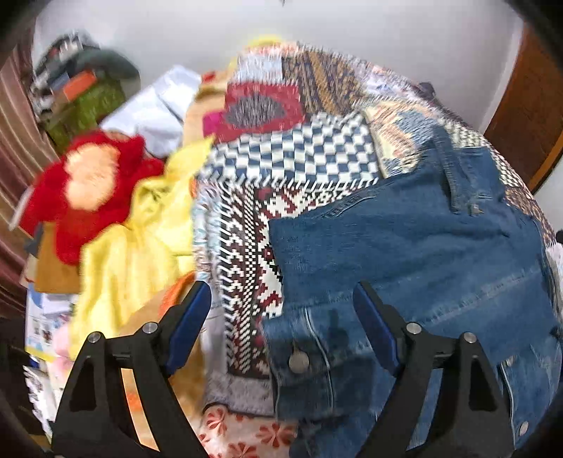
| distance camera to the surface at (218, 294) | 8 inches |
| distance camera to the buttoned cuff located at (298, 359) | 6 inches |
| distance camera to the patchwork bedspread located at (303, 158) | 11 inches |
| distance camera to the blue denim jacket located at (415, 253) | 8 inches |
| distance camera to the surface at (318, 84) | 16 inches |
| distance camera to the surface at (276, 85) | 16 inches |
